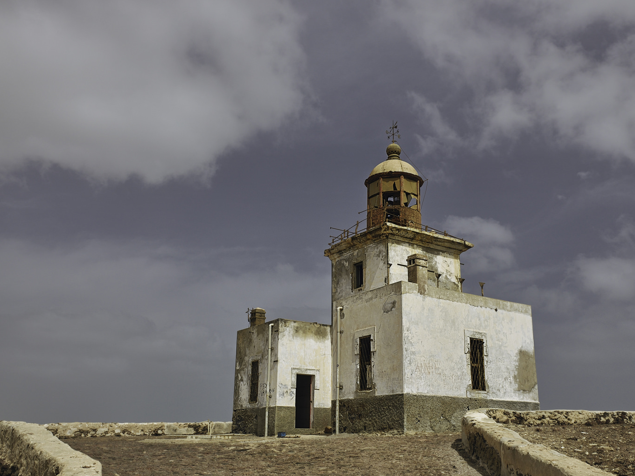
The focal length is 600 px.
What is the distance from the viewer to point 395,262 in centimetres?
2073

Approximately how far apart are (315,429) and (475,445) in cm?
1078

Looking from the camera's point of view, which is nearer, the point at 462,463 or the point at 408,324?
the point at 462,463

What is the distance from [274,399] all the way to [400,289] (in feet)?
18.2

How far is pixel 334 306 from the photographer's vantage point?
19548 mm

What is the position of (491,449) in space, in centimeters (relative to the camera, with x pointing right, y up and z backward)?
(230, -280, -764)

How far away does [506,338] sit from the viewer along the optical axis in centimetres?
1833

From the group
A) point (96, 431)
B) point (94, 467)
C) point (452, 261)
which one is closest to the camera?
point (94, 467)

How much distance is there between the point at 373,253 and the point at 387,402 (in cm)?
633

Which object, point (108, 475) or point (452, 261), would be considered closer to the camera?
point (108, 475)

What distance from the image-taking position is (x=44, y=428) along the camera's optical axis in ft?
32.4

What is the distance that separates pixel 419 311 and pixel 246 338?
6996 mm

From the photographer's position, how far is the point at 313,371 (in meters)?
19.1

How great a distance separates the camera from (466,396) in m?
16.9

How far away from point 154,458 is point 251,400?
36.0 ft

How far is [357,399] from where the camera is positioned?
1760cm

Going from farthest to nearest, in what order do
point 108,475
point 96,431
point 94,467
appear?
point 96,431 > point 108,475 > point 94,467

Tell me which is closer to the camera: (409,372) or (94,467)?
(94,467)

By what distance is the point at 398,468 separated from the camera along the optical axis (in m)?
8.15

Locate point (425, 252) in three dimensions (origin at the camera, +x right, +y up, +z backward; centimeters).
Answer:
(400, -57, -2165)

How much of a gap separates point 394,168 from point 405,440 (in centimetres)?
1326

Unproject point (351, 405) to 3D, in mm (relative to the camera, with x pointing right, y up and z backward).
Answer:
(1045, -5078, -17760)

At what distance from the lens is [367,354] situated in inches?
702
